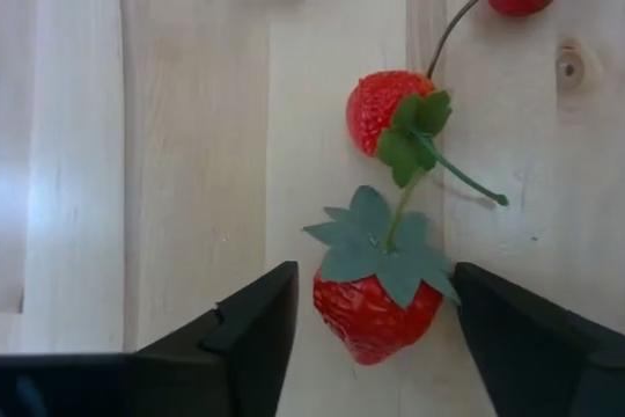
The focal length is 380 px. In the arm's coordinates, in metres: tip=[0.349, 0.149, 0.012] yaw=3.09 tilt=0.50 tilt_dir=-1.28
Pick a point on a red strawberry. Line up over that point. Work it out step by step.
Red strawberry: pixel (374, 307)
Going straight down, the gripper lands at: (377, 277)
Error right in the picture ≈ 0.001 m
Error up in the picture ≈ -0.006 m
Picture right, in the arm's axes = (cos(yaw), sin(yaw)) = (cos(3.09), sin(3.09)) = (-0.999, 0.052)
Picture up, in the arm's axes = (-sin(yaw), cos(yaw)) = (-0.052, -0.999)
Move = error right * picture right + error up * picture up = 0.001 * (-0.999, 0.052) + (-0.006) * (-0.052, -0.999) = (-0.001, 0.006) m
Target = tip + move = (0.349, 0.149) + (-0.001, 0.006) = (0.348, 0.155) m
Distance to move = sqrt((-0.001)^2 + 0.006^2) = 0.006 m
Lined up before the move (within 0.02 m)? 0.006 < 0.02, so yes
